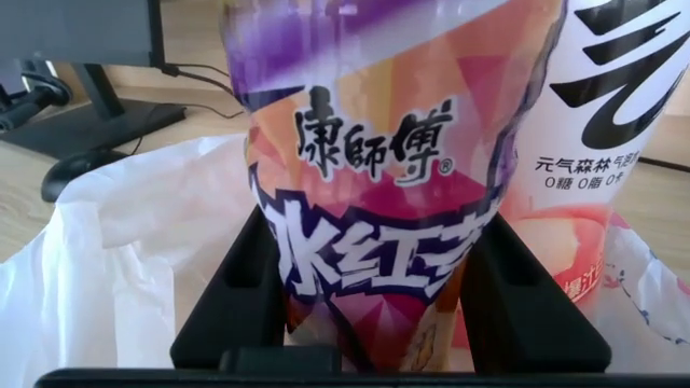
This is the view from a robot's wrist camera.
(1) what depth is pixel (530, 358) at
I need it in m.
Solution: 0.065
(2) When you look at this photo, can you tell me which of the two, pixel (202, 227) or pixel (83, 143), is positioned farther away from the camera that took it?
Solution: pixel (83, 143)
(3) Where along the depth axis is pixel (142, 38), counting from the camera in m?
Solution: 0.360
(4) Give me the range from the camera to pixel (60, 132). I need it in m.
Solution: 0.509
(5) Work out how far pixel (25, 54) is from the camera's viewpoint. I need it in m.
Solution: 0.494
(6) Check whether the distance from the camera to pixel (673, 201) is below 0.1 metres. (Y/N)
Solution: N
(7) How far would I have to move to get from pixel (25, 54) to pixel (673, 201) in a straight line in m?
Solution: 0.759
